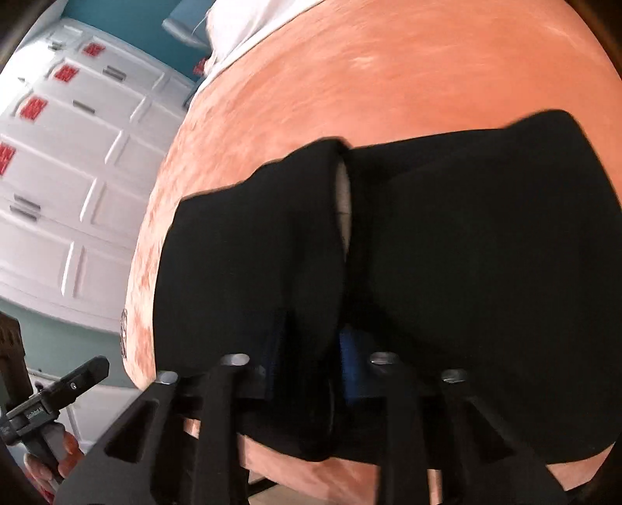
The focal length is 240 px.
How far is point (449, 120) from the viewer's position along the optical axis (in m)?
0.159

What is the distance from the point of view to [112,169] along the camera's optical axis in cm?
98.5

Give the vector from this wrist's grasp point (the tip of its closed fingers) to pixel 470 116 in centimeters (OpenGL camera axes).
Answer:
(14.1, 15.6, -1.9)

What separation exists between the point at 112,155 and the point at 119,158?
0.058m

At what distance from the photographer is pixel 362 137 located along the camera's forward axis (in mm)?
215

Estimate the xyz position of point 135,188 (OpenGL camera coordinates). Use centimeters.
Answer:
(-101.3, 37.8, -110.8)

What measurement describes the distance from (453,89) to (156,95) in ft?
6.347

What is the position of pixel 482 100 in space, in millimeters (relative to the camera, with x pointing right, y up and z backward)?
(163, 143, -144)

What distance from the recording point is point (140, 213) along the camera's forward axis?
1128 mm

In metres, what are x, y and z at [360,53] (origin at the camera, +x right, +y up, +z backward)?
(0.081, 0.306, -0.267)

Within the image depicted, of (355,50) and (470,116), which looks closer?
(470,116)

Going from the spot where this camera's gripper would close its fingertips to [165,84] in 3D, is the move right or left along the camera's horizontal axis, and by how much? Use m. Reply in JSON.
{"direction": "left", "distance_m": 1.128}

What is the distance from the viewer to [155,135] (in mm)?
1225

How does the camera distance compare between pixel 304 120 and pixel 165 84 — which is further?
pixel 165 84

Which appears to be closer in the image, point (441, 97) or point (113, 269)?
point (441, 97)

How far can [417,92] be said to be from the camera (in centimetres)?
18.9

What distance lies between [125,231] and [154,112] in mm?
885

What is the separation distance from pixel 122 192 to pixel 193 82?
4.030ft

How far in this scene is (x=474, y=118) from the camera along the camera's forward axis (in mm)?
145

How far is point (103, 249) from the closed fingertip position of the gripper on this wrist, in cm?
136.9

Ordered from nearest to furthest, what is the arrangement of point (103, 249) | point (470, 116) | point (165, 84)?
point (470, 116)
point (103, 249)
point (165, 84)

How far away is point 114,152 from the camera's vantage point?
98.3 centimetres

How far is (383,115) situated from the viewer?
208 mm

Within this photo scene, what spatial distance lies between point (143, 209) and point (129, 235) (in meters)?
0.175

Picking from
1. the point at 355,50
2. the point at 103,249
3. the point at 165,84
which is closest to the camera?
the point at 355,50

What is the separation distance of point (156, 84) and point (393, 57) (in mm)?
1926
